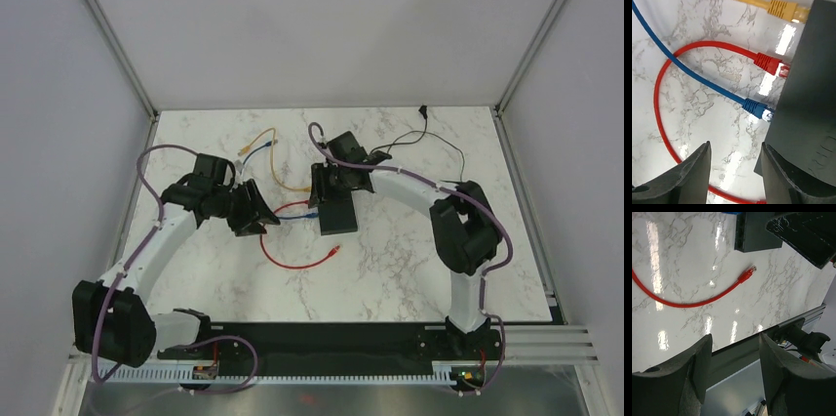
Query: Robot self-check: advance 0.04 metres in gripper direction; still short of the red plug at column 772, row 65?
Result: Yes.
Query: Which way should the end effector shift to line up with the red plug at column 772, row 65, left or right?
Result: right
